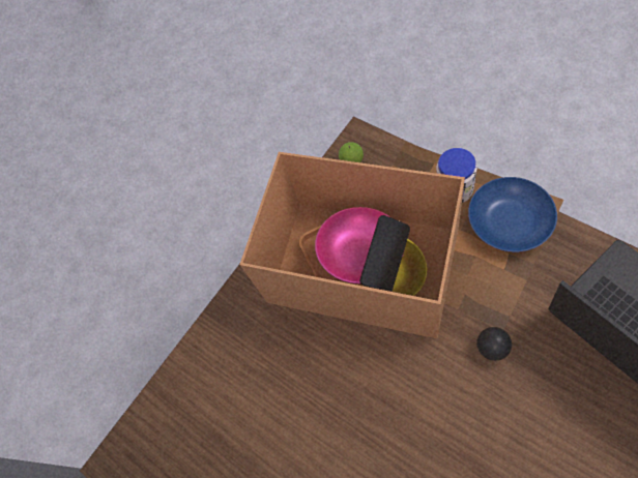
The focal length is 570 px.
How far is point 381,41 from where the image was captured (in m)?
2.514

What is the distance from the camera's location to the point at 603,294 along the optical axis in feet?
3.793

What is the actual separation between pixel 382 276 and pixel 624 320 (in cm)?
48.4

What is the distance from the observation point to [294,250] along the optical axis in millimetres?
1322

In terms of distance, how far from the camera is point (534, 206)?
1.265 meters

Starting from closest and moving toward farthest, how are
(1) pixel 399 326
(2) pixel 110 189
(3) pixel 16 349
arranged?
(1) pixel 399 326, (3) pixel 16 349, (2) pixel 110 189

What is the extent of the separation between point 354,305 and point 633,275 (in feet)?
1.880

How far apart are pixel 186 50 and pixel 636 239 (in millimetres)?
2061

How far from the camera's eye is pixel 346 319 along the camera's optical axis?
123.1 cm

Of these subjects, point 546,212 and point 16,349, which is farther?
point 16,349

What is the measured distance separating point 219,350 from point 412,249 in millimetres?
478

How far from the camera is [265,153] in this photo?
2355 mm

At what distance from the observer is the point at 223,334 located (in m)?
1.265

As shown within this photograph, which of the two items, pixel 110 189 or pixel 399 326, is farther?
pixel 110 189

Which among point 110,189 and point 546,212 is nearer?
point 546,212

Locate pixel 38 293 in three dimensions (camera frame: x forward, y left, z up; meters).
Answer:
(2.241, 1.104, -0.215)

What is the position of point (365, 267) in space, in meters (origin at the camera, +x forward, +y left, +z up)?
(1.113, -0.090, -0.056)

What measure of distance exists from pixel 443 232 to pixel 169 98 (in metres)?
1.721

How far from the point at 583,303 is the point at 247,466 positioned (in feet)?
2.314

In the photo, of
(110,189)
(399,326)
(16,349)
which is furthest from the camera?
(110,189)

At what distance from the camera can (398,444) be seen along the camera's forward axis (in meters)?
1.108

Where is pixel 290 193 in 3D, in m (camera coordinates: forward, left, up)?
(1.290, 0.064, 0.102)

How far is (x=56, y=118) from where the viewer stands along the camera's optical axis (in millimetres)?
2634
